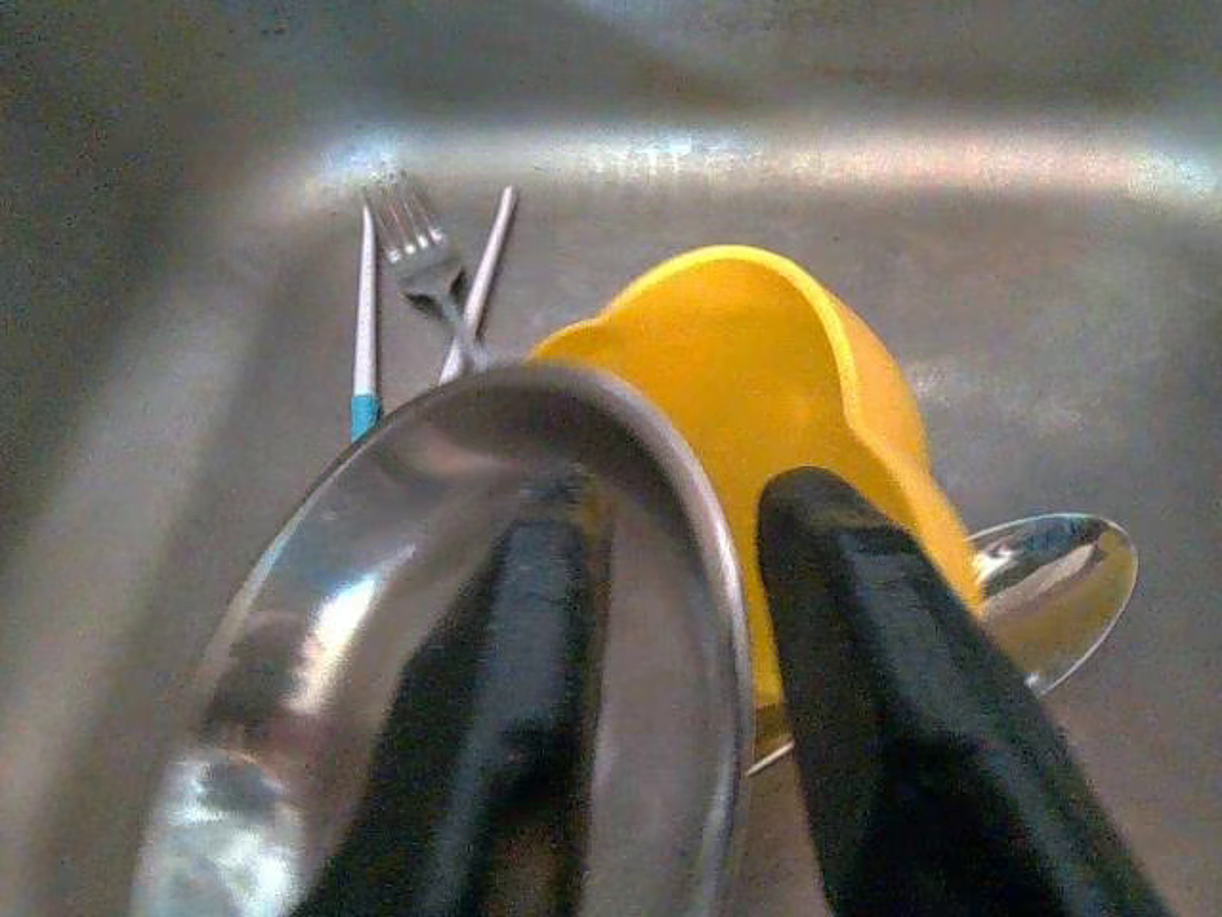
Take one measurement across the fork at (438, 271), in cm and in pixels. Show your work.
Real size ≈ 2.2 cm
Edge pixels: (400, 287), (460, 262)
Size in pixels = √((460 − 400)² + (287 − 262)²) = 65 px
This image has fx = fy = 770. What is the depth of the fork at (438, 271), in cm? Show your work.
Depth = focal length × real size ÷ size in pixels = 770 × 2.2 ÷ 65 = 26.1 cm
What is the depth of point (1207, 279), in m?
0.222
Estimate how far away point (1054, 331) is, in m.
0.226
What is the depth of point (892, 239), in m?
0.247
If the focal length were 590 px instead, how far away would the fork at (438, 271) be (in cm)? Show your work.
Depth = focal length × real size ÷ size in pixels = 590 × 2.2 ÷ 65 = 20.0 cm
